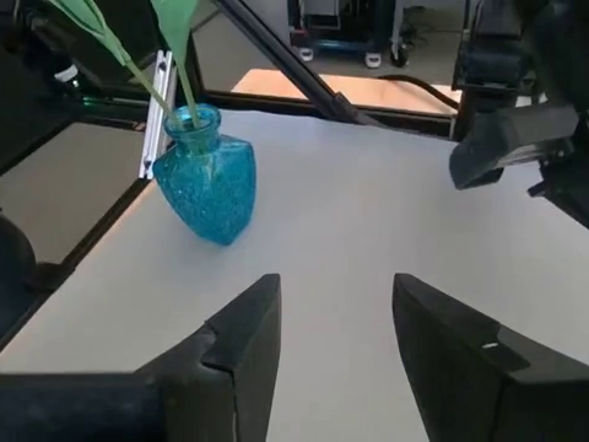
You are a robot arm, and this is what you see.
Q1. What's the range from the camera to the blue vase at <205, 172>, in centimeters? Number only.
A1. 32.8

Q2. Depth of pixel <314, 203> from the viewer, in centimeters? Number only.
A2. 41.5

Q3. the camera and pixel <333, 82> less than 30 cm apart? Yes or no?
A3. No

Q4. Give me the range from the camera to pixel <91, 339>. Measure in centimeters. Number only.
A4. 32.6

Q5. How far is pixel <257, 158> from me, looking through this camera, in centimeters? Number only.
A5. 46.8

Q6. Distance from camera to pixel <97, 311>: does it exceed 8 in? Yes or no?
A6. Yes

